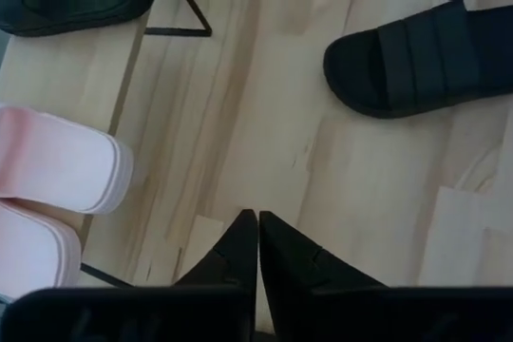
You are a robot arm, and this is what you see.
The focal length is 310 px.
Input: Treating the picture as a map oriented with south at the top, which is further south: the black slide located at (29, 18) or the pink slide located at (25, 155)?
Output: The black slide.
Input: Would a person facing the camera need to reach to their right to get the pink slide located at (25, 155)?
Output: Yes.
